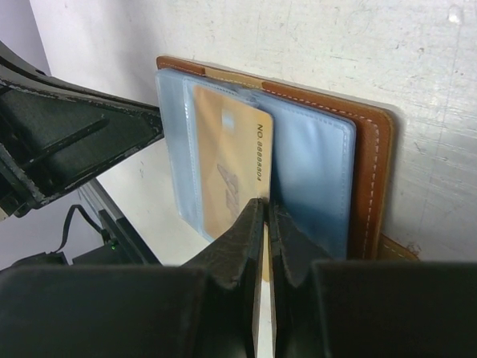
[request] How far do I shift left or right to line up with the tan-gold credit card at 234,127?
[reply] Left 1.4 centimetres.
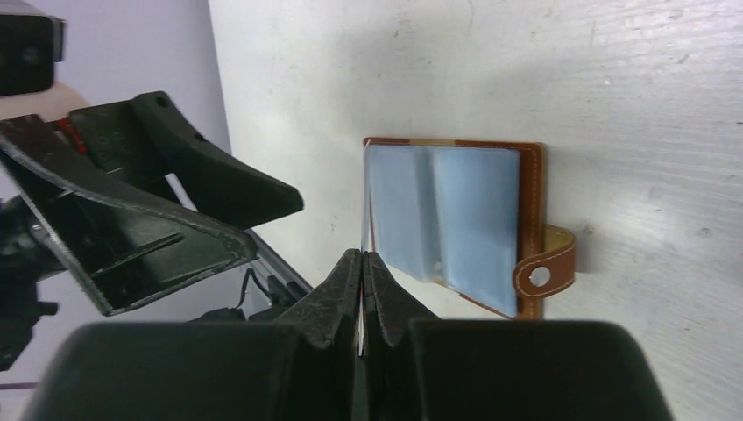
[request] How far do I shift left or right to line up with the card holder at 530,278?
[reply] Right 8.3 centimetres.
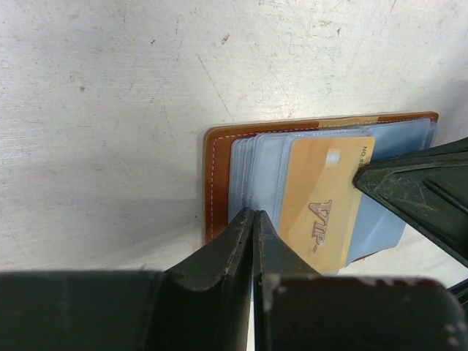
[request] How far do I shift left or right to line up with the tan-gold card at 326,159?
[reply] Right 3.7 centimetres.
